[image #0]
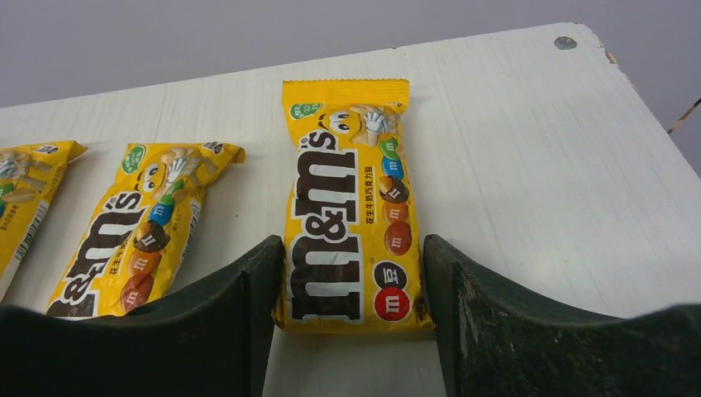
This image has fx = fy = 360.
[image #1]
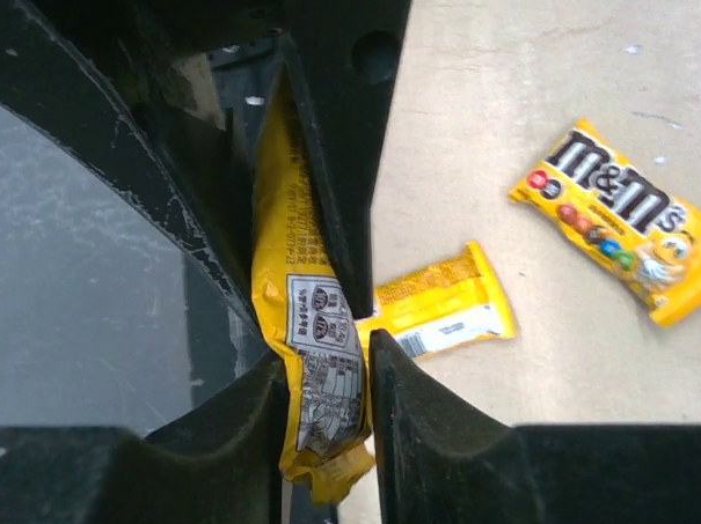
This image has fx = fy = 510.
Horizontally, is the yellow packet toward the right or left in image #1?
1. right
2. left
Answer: 1. right
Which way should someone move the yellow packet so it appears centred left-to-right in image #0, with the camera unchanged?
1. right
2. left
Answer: 1. right
